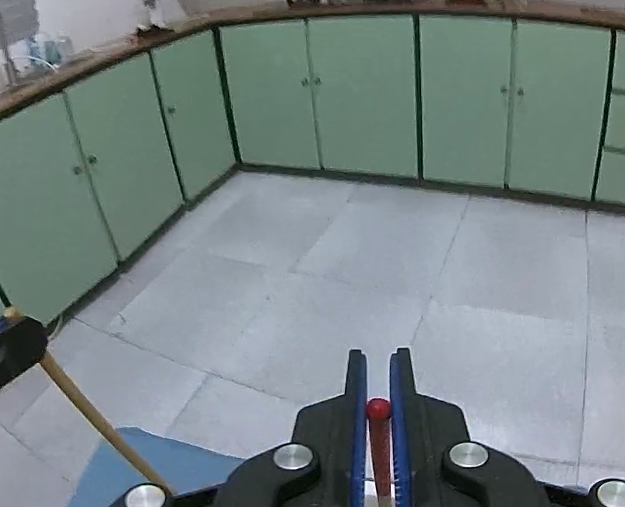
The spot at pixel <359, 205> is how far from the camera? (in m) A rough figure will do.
I'd estimate 2.00m.
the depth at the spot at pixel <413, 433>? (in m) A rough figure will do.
I'd say 0.09m.
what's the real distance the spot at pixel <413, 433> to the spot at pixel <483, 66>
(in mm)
1792mm or so.
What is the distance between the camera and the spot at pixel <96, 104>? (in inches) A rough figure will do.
60in.
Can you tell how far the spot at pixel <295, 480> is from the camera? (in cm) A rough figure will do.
8cm or so.
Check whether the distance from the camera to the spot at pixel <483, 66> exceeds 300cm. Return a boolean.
False
